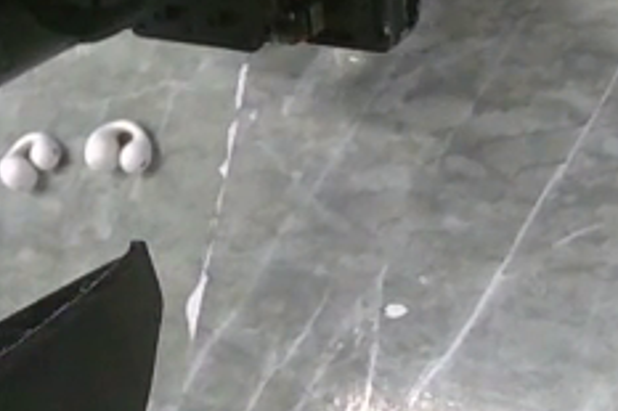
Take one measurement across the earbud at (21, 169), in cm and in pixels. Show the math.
Actual size: about 2.8 cm
Edges: (5, 186), (52, 139)
Size in the image = sqrt((52 - 5)^2 + (186 - 139)^2) = 66 px
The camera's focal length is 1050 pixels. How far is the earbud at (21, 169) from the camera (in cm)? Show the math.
Depth = focal length * actual size / size in the image = 1050 * 2.8 / 66 = 44.5 cm
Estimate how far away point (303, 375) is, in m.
0.387
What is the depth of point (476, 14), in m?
0.374
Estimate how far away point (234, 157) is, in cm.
40.9
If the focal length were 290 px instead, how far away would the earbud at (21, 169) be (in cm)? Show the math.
Depth = focal length * actual size / size in the image = 290 * 2.8 / 66 = 12.3 cm
